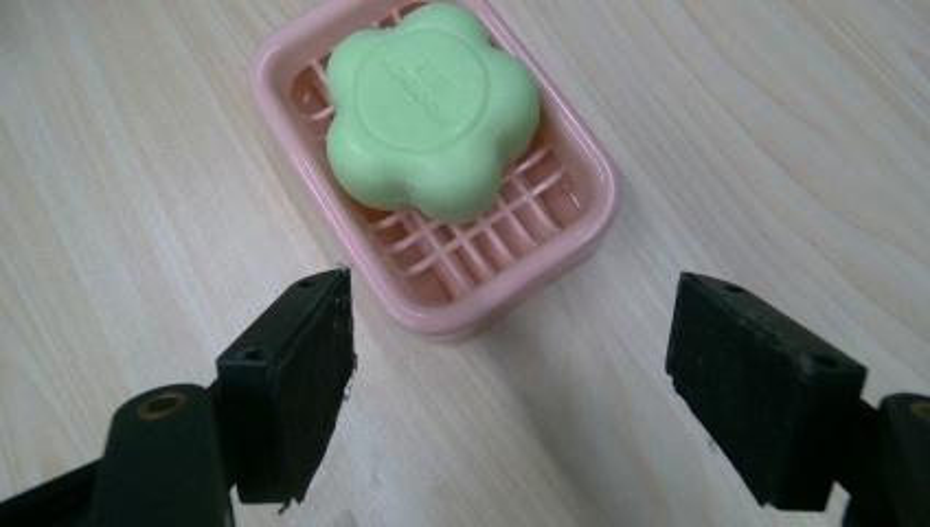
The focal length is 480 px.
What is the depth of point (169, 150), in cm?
19.4
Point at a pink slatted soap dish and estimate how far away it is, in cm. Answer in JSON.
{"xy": [446, 273], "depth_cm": 16.2}
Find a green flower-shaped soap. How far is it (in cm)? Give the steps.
Position in the image: (435, 93)
Endpoints: (336, 113), (538, 113)
Apparent span = 538 - 336 = 202 px
Real span ≈ 5.8 cm
Depth = focal length × real span / apparent span = 480 × 5.8 / 202 = 13.8 cm
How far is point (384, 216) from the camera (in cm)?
15.9
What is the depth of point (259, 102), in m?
0.158
